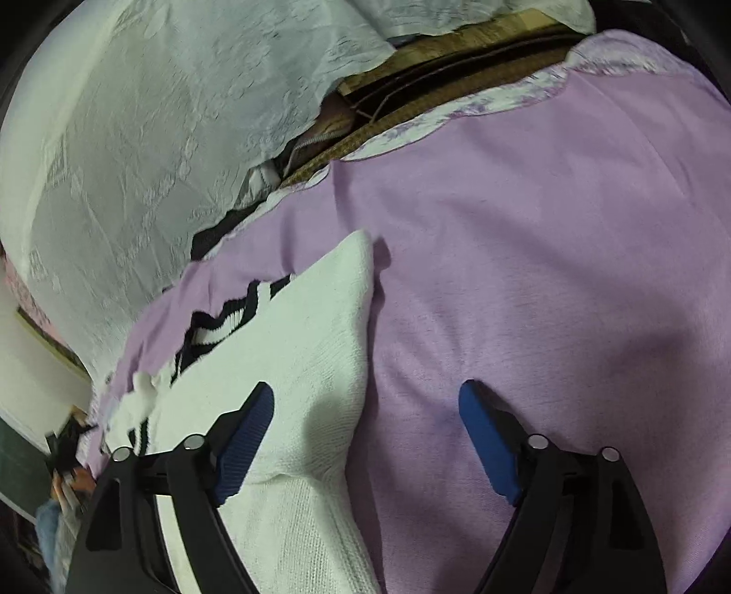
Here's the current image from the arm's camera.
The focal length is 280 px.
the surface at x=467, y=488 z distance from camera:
8.0 centimeters
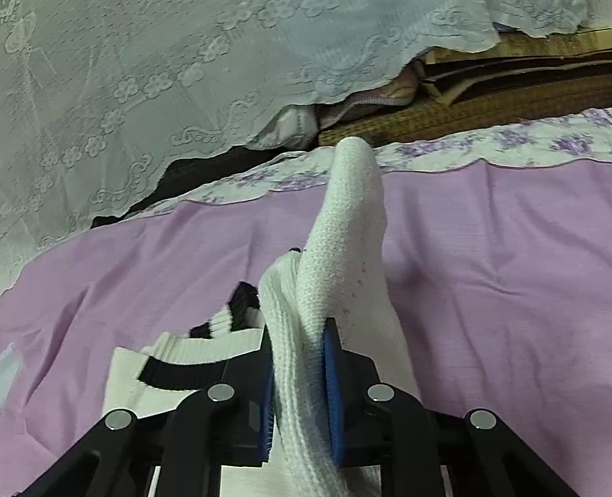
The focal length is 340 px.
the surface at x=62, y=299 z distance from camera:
39.2 centimeters
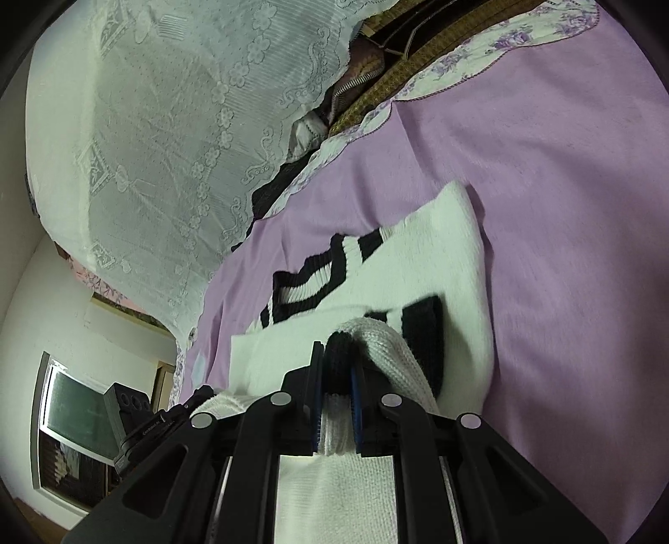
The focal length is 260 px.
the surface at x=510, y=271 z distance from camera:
11.1 centimeters
